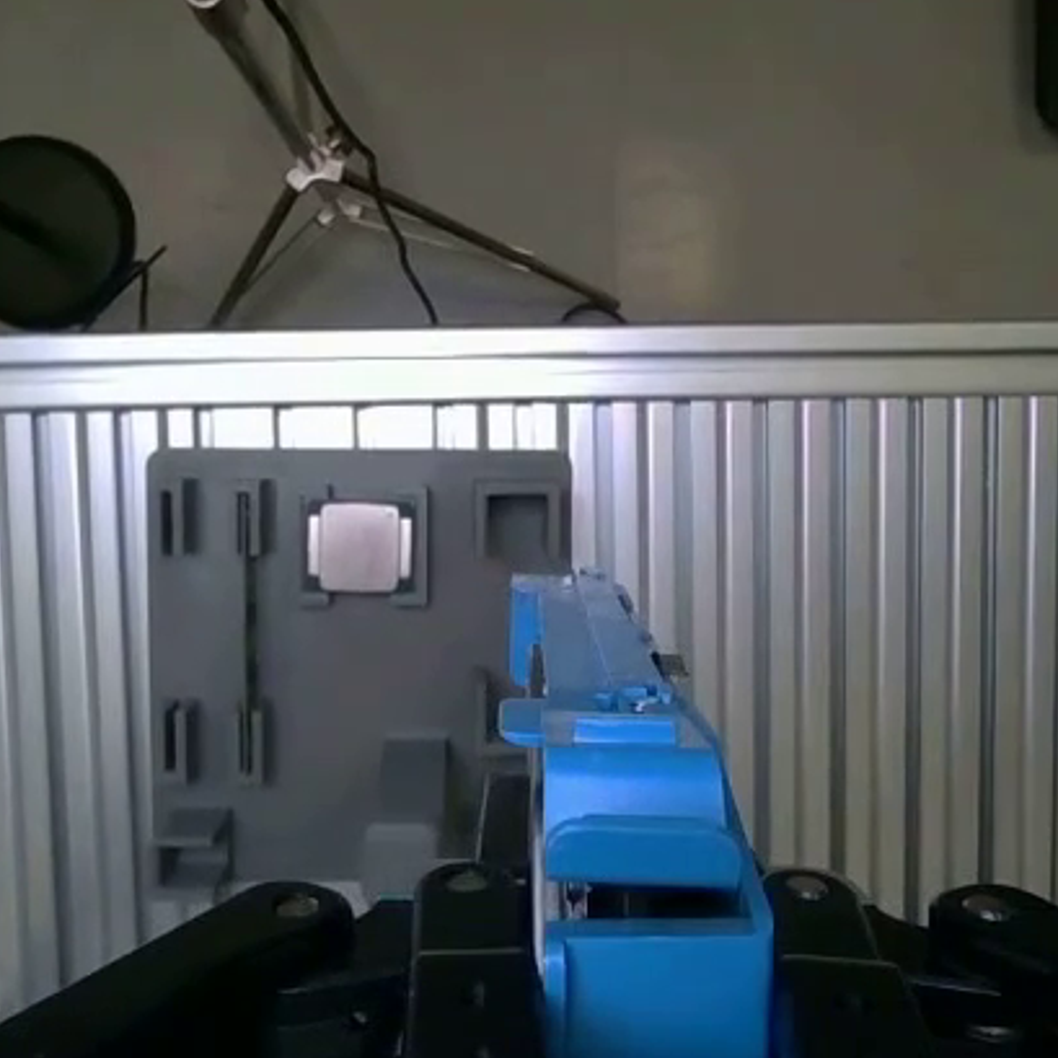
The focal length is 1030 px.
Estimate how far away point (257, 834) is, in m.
0.500
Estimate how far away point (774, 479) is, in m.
0.521
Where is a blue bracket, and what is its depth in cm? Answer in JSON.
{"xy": [655, 994], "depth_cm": 9.6}
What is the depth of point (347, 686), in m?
0.500
